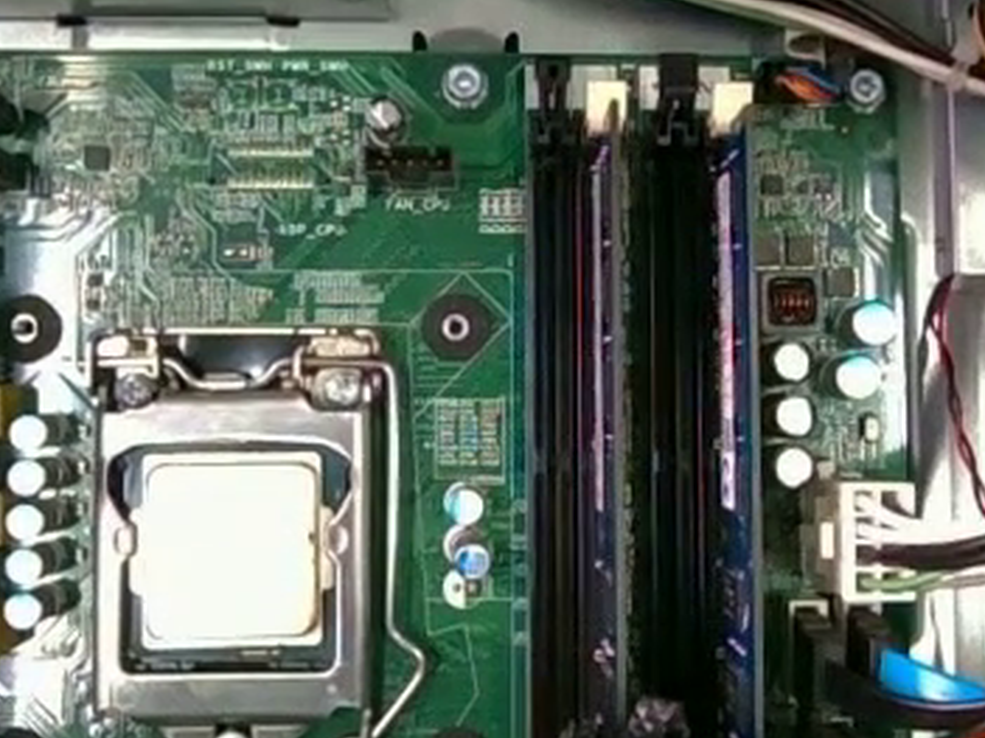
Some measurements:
Operator: Left or right: in which direction does the motherboard near (172, 503) need to move to be horizontally centred, with the camera kept still?
Robot: right
Operator: Is the gripper opening of 0.02 m too narrow to fit around the square silver processor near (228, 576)?
Robot: yes
